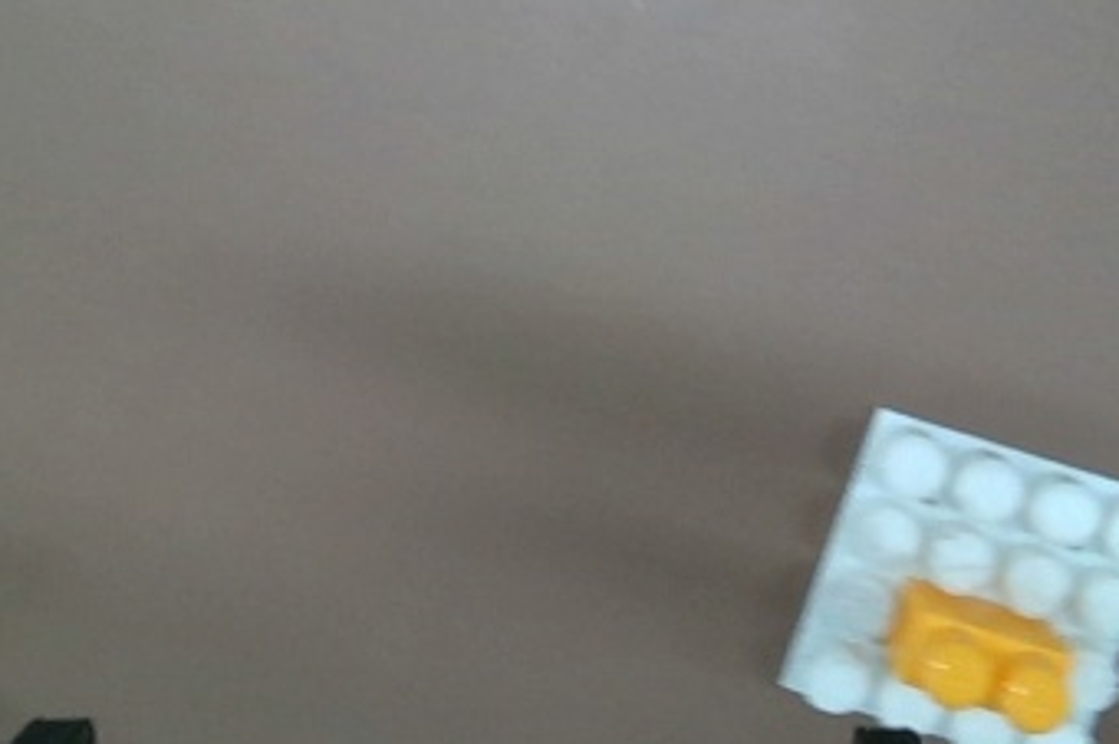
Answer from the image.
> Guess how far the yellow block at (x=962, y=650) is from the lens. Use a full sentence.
The distance between the lens and the yellow block at (x=962, y=650) is 48.6 centimeters.
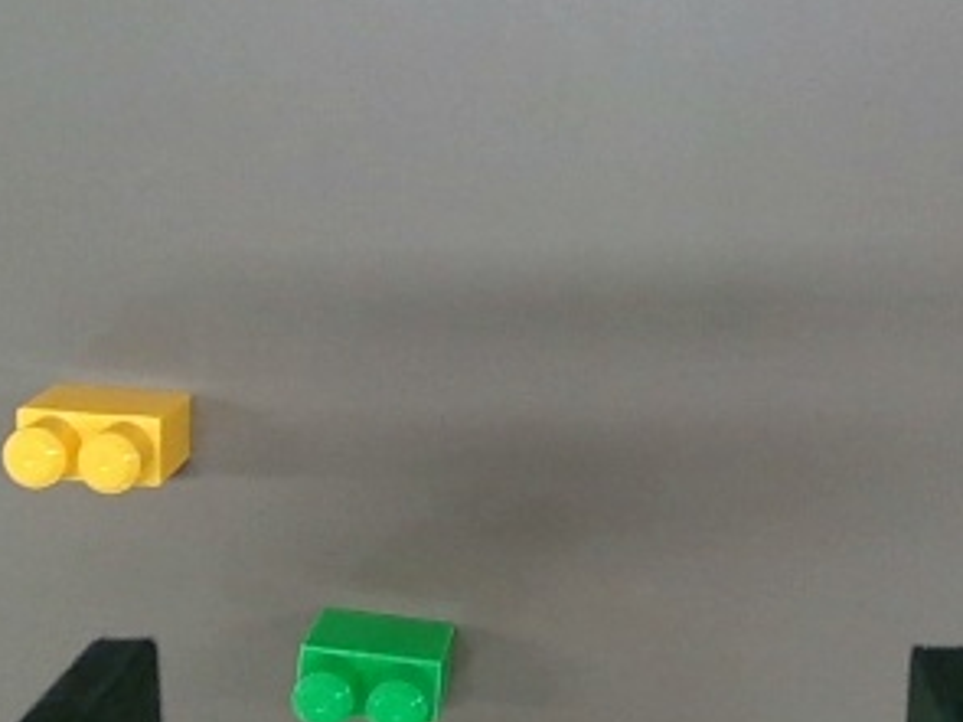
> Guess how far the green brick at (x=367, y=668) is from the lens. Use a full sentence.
The distance between the lens and the green brick at (x=367, y=668) is 54.7 centimeters.
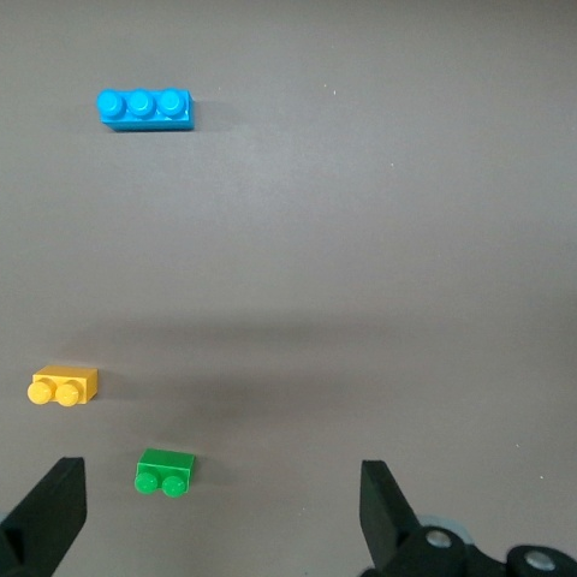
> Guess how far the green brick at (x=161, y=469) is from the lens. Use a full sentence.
The distance between the lens and the green brick at (x=161, y=469) is 54.5 centimeters.
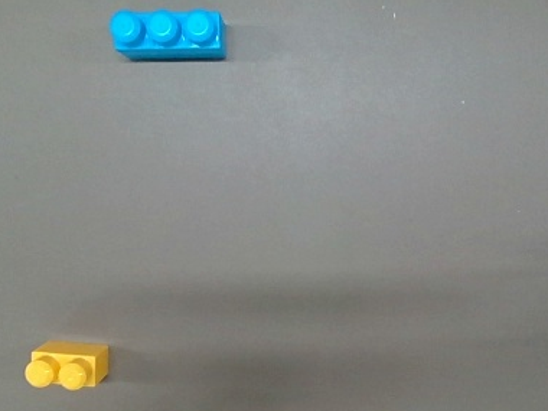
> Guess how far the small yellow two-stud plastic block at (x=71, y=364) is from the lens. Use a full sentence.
The distance between the lens and the small yellow two-stud plastic block at (x=71, y=364) is 52.5 centimeters.
